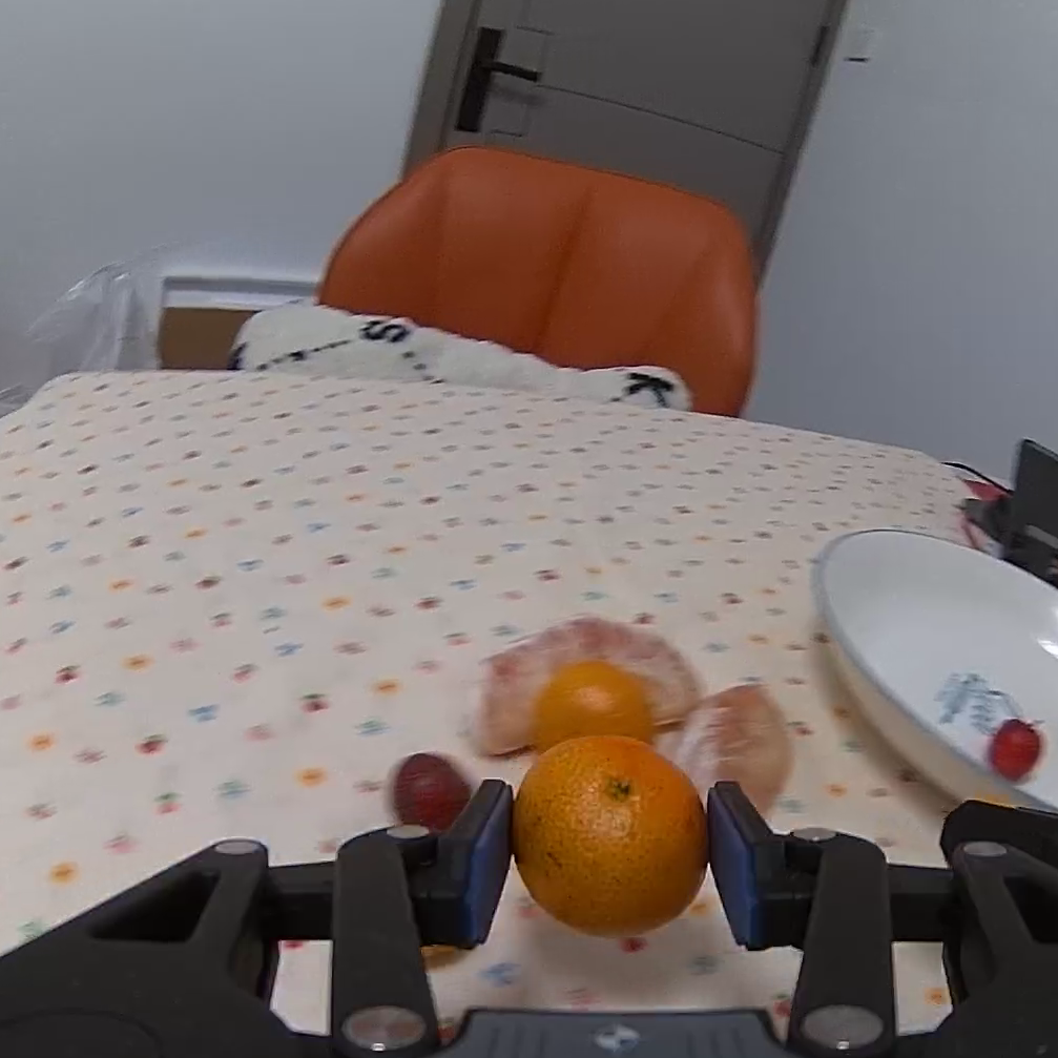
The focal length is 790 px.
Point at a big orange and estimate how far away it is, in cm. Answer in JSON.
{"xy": [607, 824], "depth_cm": 13.3}
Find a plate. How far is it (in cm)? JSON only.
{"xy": [951, 644], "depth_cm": 36.0}
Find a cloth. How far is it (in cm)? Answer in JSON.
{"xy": [315, 340], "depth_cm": 69.8}
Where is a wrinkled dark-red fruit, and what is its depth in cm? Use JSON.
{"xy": [426, 791], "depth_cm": 19.6}
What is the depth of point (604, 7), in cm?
127.0
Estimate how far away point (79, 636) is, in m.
0.227
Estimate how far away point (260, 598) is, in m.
0.272
